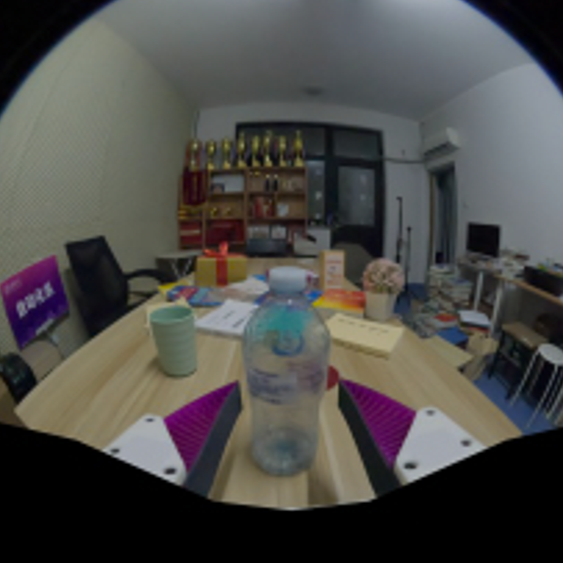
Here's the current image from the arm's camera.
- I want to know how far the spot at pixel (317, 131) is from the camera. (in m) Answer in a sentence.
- The spot at pixel (317, 131) lies at roughly 3.14 m from the camera.
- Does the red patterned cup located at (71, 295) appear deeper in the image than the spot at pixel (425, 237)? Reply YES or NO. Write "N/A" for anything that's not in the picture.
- N/A
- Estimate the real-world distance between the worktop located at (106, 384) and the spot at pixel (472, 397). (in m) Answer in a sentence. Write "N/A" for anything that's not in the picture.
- A straight line from the worktop located at (106, 384) to the spot at pixel (472, 397) would be 0.63 m long.
